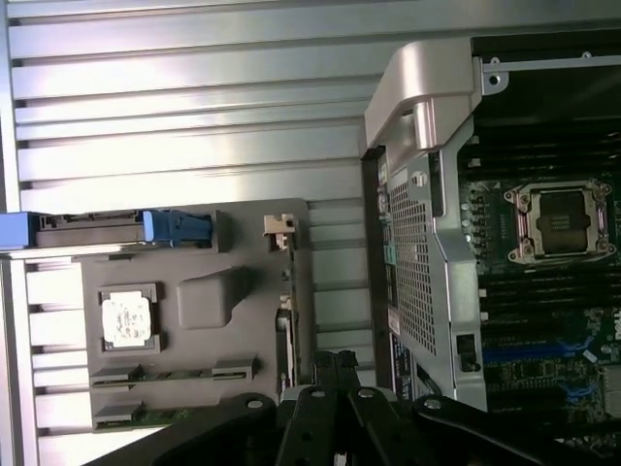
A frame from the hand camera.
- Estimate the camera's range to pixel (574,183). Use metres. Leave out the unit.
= 0.352
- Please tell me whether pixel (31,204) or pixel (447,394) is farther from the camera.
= pixel (31,204)
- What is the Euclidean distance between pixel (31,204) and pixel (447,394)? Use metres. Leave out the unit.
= 0.397
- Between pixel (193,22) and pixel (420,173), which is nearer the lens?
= pixel (420,173)
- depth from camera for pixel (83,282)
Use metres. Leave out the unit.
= 0.359
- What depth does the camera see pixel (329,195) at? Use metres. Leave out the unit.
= 0.368
